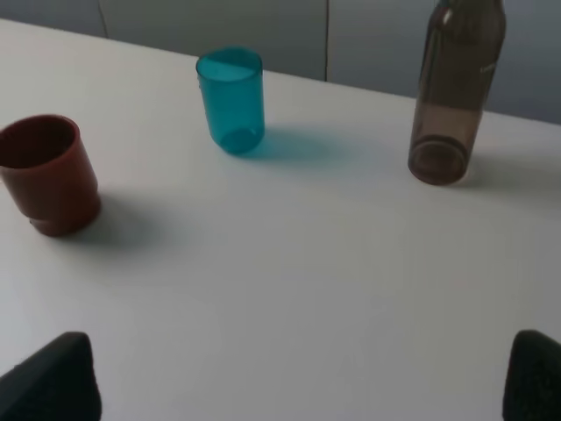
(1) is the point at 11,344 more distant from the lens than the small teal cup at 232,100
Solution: No.
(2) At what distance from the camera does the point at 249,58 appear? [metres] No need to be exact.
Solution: 0.50 metres.
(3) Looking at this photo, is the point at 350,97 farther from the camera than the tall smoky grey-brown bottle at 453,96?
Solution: Yes.
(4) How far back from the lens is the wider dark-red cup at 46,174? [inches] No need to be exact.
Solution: 16 inches.
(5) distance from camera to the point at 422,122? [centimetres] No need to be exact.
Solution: 45 centimetres.
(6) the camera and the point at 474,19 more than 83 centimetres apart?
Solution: No.
